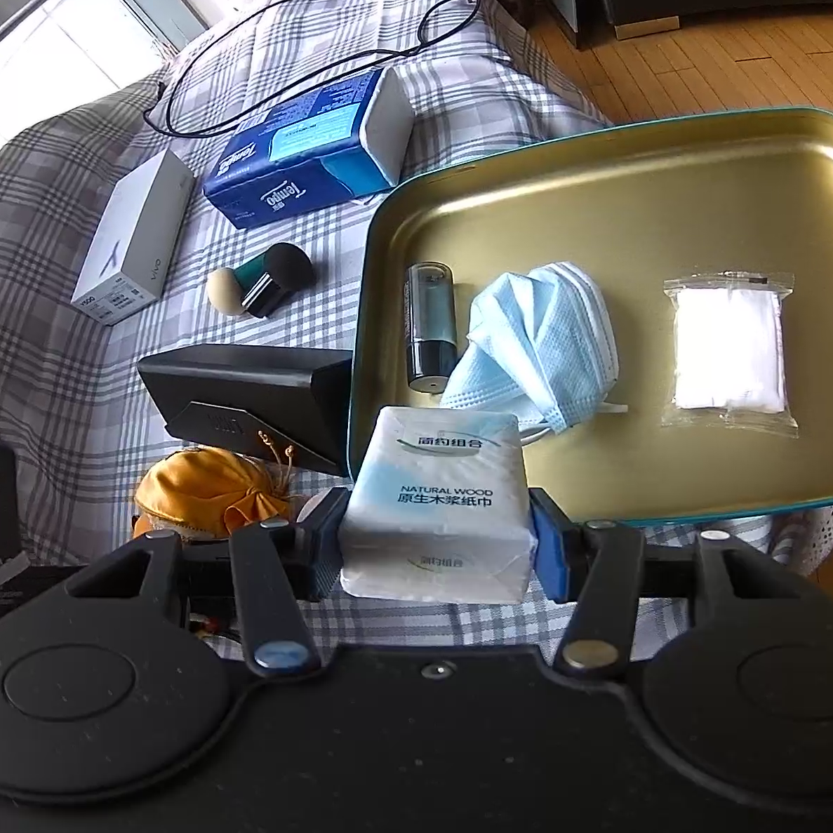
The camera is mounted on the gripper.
(1) To centre the black case at pixel (213, 394) in a zoomed-in view, which direction should the image itself be dragged, right or left?
Solution: right
(2) Which side of the image, right or left, is farther from the black case at pixel (213, 394)?
Solution: right
